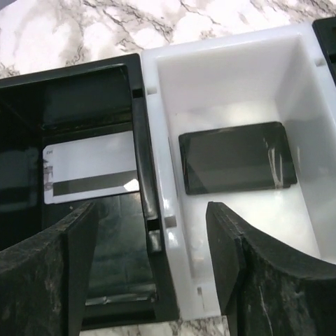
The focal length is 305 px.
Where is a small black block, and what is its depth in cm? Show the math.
Pixel: (236, 158)
Endpoints: (182, 167), (289, 153)
Size in the image = sqrt((289 - 182)^2 + (167 - 153)^2) = 108 px
Real size: about 9.0 cm
Depth = focal length * real size / size in the image = 305 * 9.0 / 108 = 25.4 cm
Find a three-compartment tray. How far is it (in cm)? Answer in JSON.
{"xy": [150, 139], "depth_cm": 19.1}
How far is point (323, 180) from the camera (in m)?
0.208
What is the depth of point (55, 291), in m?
0.089
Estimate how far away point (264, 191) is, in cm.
25.1
